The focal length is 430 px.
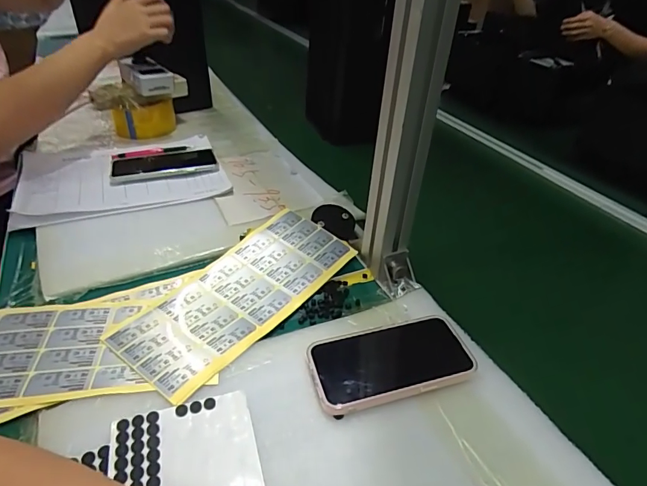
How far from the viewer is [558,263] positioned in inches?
29.73

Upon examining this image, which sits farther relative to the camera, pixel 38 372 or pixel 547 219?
pixel 547 219

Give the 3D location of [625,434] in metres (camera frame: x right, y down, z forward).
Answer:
(0.580, 0.368, 0.835)

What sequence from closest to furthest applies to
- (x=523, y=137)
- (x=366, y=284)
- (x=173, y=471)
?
1. (x=173, y=471)
2. (x=366, y=284)
3. (x=523, y=137)

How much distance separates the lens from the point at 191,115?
0.919m

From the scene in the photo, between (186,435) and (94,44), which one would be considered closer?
(186,435)

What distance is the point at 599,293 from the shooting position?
78.0 centimetres

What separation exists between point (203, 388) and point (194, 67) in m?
0.900

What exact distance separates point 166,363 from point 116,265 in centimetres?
16.6

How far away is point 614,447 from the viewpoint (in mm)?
838

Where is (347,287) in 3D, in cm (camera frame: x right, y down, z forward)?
(2.9, 5.3, 51.5)

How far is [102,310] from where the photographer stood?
1.509 feet

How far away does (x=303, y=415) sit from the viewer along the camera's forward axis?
0.369 m

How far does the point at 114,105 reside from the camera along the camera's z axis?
78.3 cm

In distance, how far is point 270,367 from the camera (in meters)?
0.404

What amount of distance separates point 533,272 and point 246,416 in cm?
58.8

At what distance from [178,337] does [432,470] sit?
0.857 ft

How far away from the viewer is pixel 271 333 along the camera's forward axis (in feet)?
1.466

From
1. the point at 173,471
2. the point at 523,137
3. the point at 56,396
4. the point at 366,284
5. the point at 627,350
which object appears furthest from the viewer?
the point at 523,137

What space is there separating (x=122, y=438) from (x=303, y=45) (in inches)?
66.74

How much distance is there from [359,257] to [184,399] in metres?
0.267

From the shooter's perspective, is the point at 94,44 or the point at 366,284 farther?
the point at 94,44

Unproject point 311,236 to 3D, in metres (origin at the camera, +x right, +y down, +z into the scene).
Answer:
(-0.015, -0.009, 0.556)
